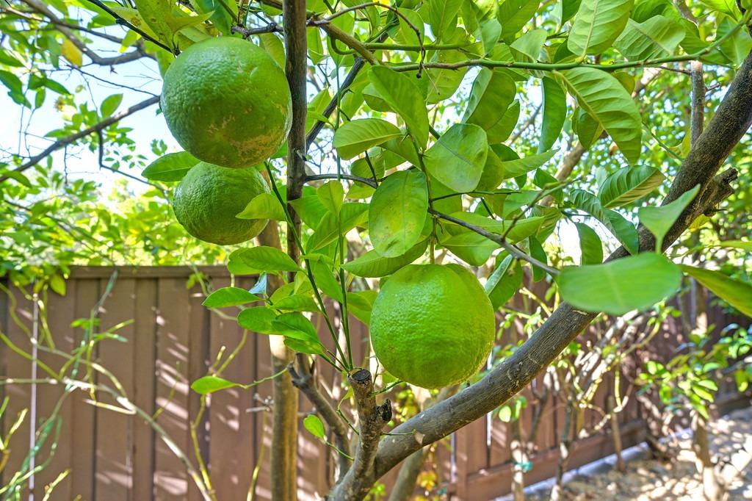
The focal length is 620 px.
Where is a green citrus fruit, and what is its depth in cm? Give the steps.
Pixel: (226, 101)
Edge pixels: (178, 56), (277, 148)
Size in the image = sqrt((277 - 178)^2 + (148 - 56)^2) = 135 px
Physical size: about 9.0 cm
Depth = focal length * physical size / size in the image = 620 * 9.0 / 135 = 41.3 cm
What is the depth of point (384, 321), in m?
0.450
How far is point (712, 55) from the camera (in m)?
0.486
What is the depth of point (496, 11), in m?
0.497
